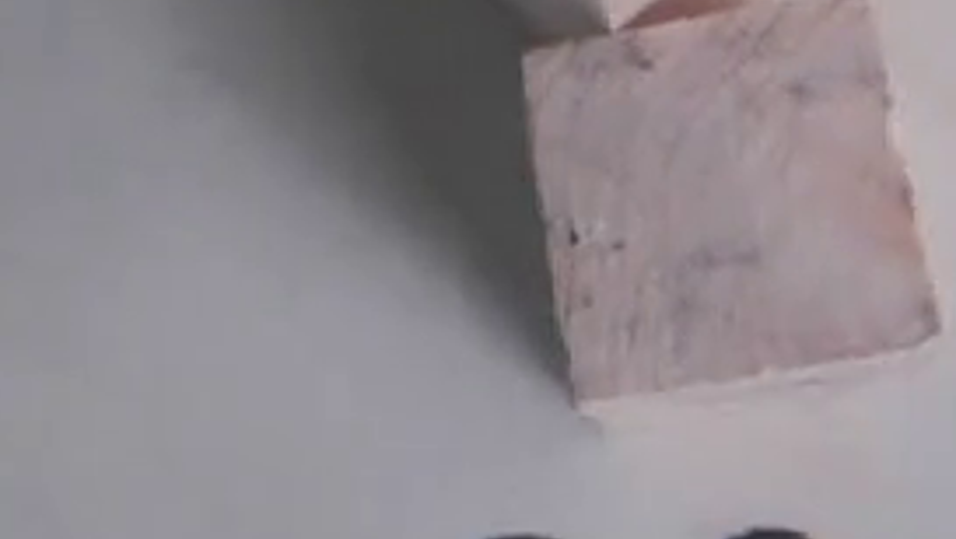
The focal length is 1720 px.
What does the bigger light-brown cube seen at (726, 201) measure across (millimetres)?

about 37 millimetres

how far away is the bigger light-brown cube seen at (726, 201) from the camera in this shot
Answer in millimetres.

about 178 millimetres

